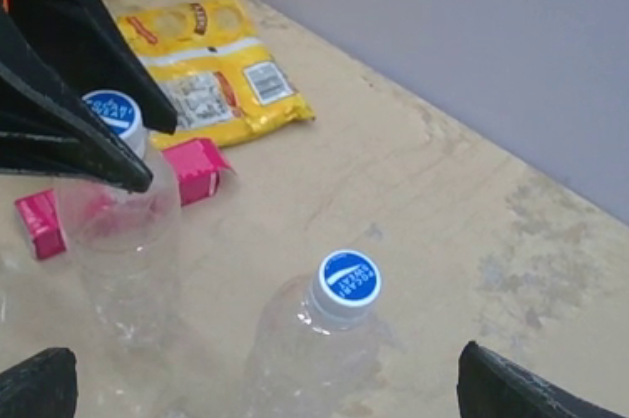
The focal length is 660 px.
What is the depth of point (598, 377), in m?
0.551
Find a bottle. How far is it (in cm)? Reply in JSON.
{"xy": [121, 236], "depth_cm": 33.5}
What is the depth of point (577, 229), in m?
0.625
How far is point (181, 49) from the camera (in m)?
0.595
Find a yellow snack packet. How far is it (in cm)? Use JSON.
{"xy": [199, 49], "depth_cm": 60.3}
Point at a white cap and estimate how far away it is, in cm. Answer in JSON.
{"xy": [111, 104], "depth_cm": 28.3}
